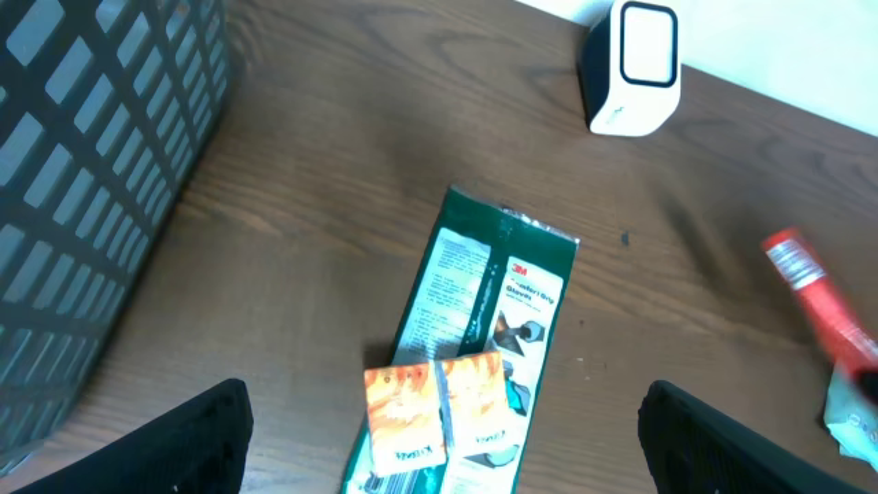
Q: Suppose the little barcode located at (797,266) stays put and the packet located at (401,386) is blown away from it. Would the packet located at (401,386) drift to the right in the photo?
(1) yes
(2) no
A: (2)
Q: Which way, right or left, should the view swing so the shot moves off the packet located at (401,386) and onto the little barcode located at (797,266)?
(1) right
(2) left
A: (1)
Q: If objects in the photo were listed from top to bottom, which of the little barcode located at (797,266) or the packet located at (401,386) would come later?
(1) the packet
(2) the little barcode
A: (1)
